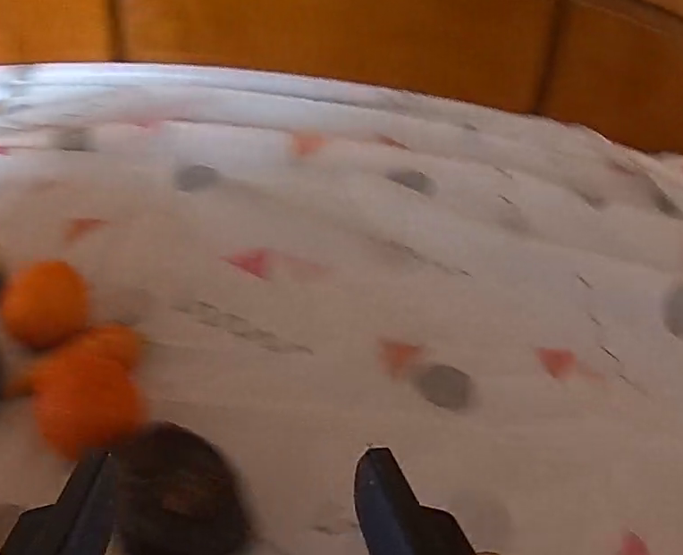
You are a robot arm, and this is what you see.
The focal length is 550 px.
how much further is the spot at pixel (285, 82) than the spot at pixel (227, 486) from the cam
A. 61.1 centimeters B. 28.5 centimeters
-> B
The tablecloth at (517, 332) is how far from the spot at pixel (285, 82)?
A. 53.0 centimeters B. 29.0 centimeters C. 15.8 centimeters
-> B
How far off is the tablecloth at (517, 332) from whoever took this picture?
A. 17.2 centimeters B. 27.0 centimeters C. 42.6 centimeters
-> B
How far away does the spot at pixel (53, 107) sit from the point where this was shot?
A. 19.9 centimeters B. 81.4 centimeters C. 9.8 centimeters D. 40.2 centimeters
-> D
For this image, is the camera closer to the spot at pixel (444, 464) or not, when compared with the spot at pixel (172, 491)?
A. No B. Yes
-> A
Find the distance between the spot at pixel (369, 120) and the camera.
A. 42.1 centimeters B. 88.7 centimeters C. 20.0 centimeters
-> A
